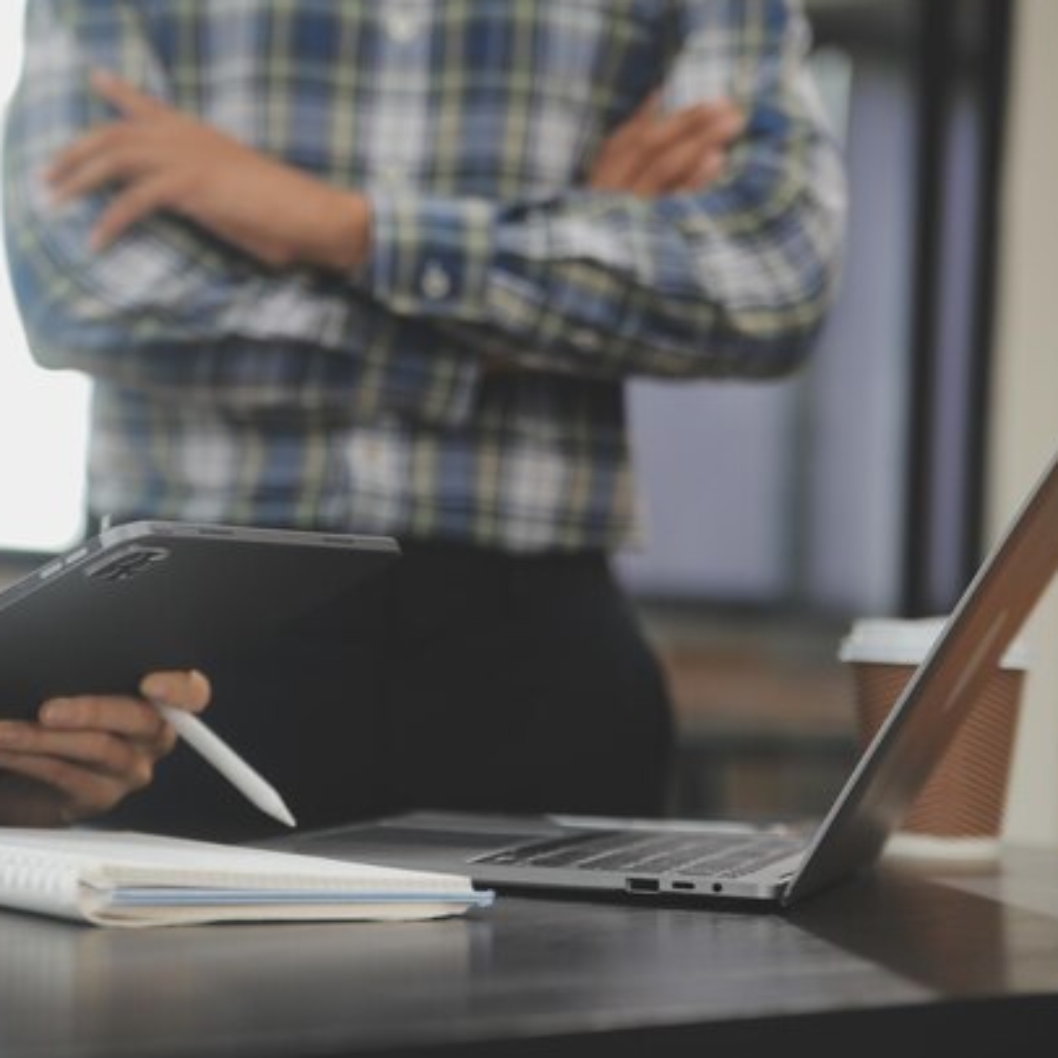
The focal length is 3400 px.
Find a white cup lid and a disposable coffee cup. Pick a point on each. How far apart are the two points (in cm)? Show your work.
White cup lid: at (908, 642), depth ≈ 156.7 cm
Disposable coffee cup: at (968, 757), depth ≈ 159.9 cm
Gap across the image ≈ 6.4 cm
Depth gap = 159.9 - 156.7 = 3.2 cm
Straight-line distance = sqrt(gap across the image^2 + depth gap^2) = sqrt(6.4^2 + 3.2^2) = 7.2 cm
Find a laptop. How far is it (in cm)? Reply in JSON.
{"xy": [853, 806], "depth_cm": 125.9}
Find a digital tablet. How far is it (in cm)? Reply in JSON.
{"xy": [42, 652], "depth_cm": 128.7}
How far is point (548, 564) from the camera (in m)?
1.925
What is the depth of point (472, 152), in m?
1.998
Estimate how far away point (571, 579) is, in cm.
193.0
